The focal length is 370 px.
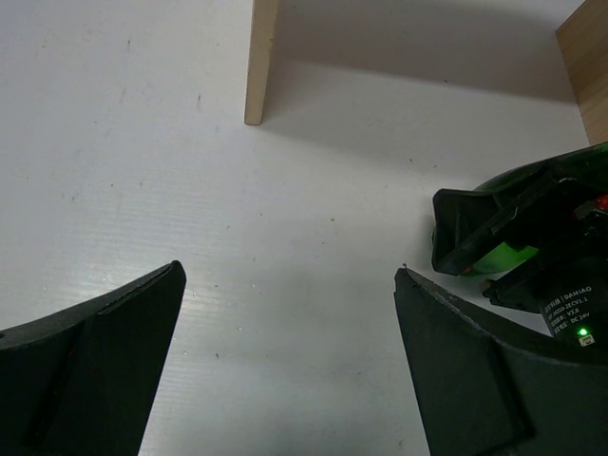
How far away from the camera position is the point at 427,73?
400 mm

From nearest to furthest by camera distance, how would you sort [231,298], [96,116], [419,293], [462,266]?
[419,293]
[462,266]
[231,298]
[96,116]

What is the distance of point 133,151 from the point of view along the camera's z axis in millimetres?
307

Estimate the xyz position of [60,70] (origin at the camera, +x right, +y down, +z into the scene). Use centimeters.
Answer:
(-20.9, -13.8, 31.8)

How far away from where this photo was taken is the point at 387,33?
16.04 inches

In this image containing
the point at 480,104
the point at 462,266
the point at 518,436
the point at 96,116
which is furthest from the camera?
the point at 480,104

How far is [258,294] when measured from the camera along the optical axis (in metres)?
0.288

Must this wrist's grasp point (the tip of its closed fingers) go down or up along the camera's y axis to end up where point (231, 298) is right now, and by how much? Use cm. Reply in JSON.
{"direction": "down", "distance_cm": 3.4}

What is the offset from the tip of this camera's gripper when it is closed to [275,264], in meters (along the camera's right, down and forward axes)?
(-0.016, 0.010, 0.149)

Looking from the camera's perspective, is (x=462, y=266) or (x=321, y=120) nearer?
(x=462, y=266)

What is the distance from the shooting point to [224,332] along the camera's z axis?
27.4 cm

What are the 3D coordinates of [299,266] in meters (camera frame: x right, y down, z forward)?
(-0.002, 0.029, 0.302)

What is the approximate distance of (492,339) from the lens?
78 millimetres

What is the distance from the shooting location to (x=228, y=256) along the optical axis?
0.293m

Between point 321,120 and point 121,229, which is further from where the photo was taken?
point 321,120

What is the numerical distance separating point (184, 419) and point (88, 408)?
19.0cm

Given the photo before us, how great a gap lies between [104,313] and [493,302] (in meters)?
0.239

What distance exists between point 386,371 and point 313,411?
6.4cm

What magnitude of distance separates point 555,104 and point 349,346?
373mm

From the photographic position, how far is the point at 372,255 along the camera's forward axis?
1.041 feet

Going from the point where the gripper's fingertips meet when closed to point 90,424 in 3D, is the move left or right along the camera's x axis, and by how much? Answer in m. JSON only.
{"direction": "left", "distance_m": 0.044}

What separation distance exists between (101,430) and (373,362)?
0.752 ft

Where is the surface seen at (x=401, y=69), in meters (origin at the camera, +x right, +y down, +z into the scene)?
(0.105, -0.171, 0.394)

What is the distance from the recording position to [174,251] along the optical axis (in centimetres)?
28.7

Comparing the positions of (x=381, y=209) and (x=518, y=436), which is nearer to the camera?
(x=518, y=436)

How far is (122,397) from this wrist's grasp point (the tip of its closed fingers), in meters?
0.071

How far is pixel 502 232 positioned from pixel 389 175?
0.148m
